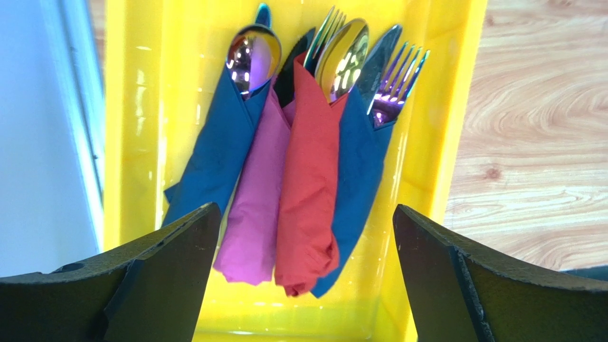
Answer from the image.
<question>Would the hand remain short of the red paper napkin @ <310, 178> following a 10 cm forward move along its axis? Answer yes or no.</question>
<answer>no</answer>
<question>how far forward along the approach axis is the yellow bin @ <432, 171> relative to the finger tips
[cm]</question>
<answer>Around 7.4 cm forward.</answer>
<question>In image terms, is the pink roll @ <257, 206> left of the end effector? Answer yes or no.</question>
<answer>yes</answer>
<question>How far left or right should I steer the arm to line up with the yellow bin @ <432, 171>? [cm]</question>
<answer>Maybe 9.6 cm to the right.</answer>
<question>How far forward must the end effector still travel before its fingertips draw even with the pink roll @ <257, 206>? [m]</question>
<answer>Estimated 0.063 m.</answer>
